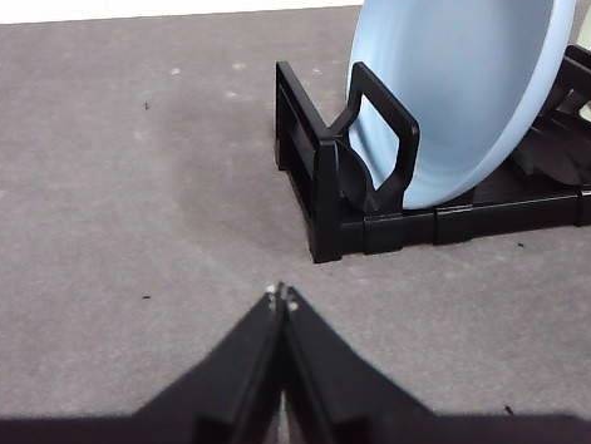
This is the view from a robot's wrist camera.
[INFO] point column 196, row 350 depth (from camera) (mm): 273
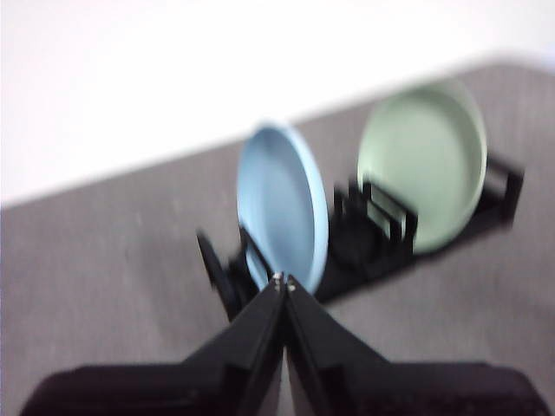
[INFO] point column 304, row 297 depth (from camera) (mm): 111
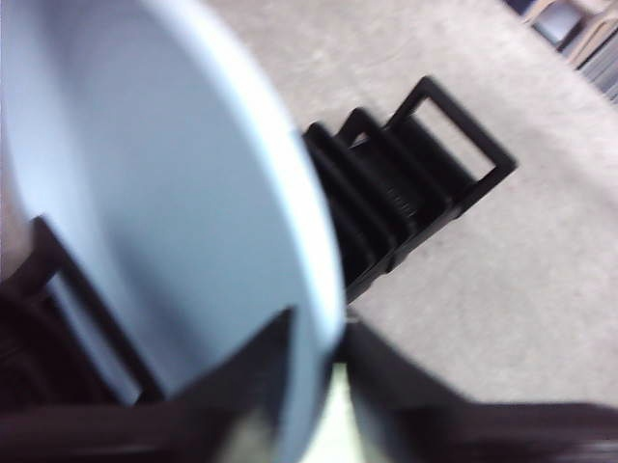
[INFO] point column 530, row 213 depth (from camera) (mm): 492
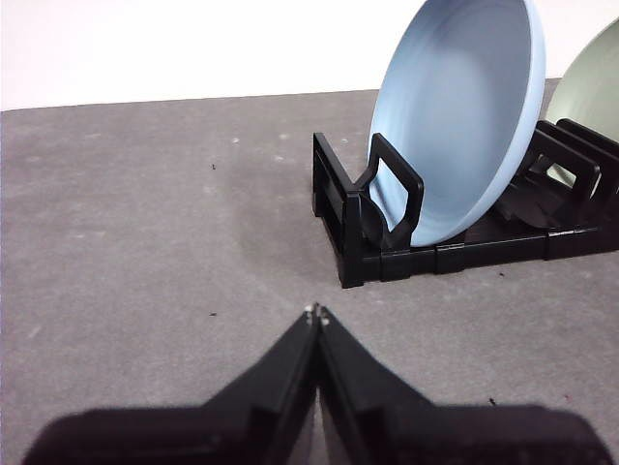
[INFO] point column 45, row 201 depth (from camera) (mm): 436
